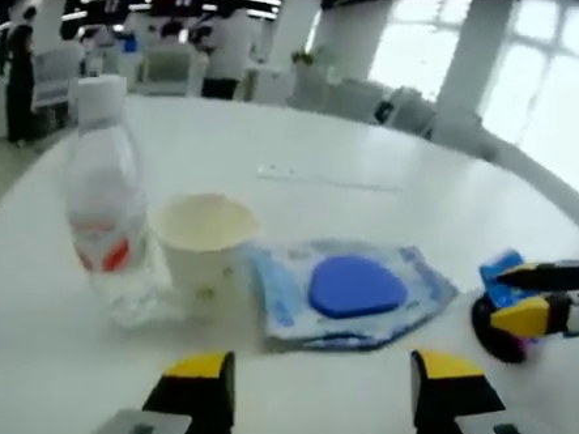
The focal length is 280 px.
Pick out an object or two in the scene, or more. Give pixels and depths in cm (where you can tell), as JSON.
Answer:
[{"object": "red-and-white label", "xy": [115, 252], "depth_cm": 14.7}, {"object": "cream paper cup", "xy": [205, 242], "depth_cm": 17.1}, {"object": "crinkled blue plastic packet", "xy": [499, 271]}, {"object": "round blue lid", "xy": [349, 292], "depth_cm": 25.5}]

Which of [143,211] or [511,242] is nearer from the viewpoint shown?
[143,211]

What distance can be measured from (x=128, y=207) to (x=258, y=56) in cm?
601.5

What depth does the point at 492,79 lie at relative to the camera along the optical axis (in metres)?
2.04

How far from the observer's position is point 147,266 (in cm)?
17.5

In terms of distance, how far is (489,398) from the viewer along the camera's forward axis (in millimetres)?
56

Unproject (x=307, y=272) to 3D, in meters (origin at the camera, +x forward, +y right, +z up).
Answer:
(0.269, 0.018, -0.054)

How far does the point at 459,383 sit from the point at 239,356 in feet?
0.54

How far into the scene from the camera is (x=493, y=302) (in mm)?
254

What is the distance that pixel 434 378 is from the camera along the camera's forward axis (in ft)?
0.24

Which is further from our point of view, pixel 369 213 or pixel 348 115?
pixel 348 115

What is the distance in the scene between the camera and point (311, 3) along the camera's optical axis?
445.1 cm

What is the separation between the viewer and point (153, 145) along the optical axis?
48.4 centimetres

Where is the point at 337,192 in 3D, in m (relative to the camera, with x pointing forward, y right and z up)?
(0.464, 0.081, 0.041)

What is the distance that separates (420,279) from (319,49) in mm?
6569

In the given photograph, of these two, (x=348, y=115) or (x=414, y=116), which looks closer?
(x=348, y=115)

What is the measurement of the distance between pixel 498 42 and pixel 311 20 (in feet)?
12.80

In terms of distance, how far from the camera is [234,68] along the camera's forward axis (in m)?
2.36
